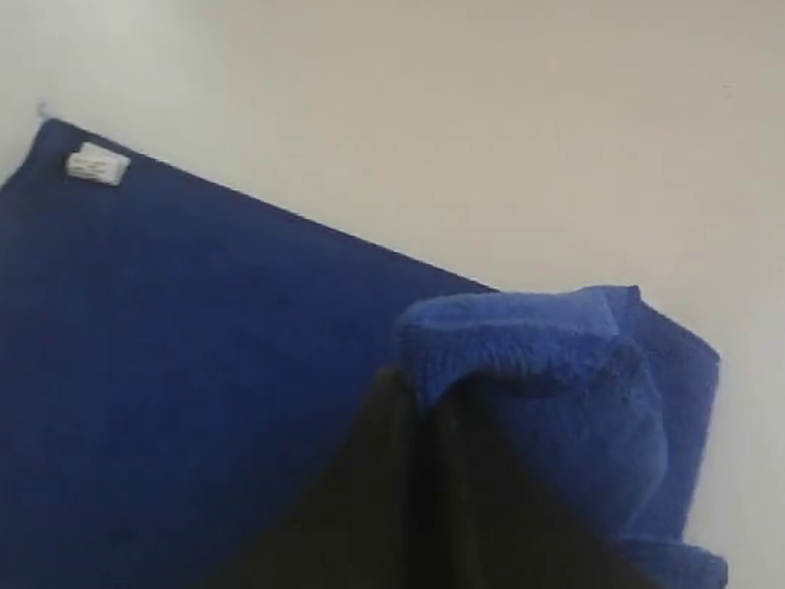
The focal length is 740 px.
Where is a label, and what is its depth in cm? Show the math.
Pixel: (97, 168)
Endpoints: (70, 154), (123, 176)
Size in pixels = sqrt((123 - 70)^2 + (176 - 154)^2) = 57 px
Physical size: about 3.3 cm
Distance from the camera = focal length * physical size / size in pixels = 740 * 3.3 / 57 = 42.8 cm
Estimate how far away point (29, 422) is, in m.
0.35
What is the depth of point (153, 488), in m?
0.34
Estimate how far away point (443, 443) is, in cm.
9.3
